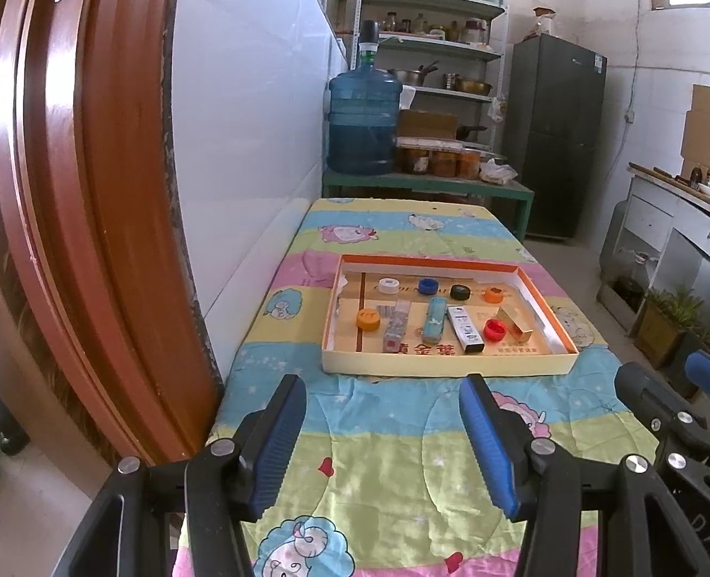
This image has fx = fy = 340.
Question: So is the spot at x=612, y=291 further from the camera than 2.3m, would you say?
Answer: no

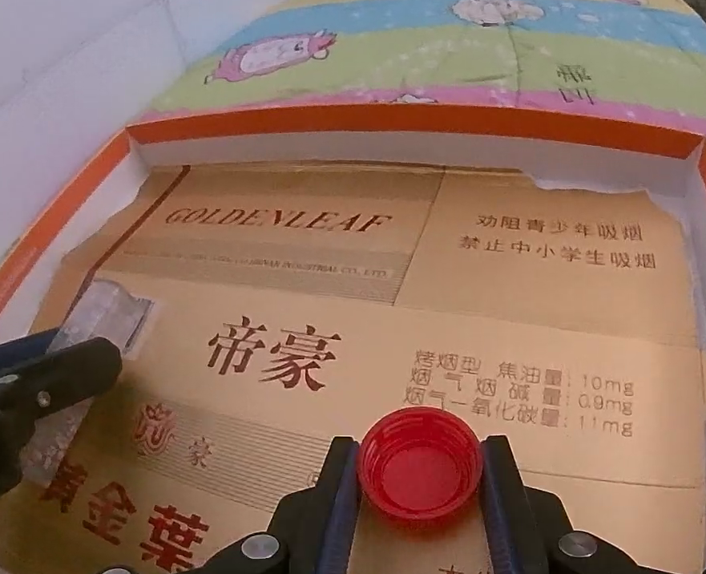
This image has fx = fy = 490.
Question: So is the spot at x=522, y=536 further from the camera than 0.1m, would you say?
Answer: no

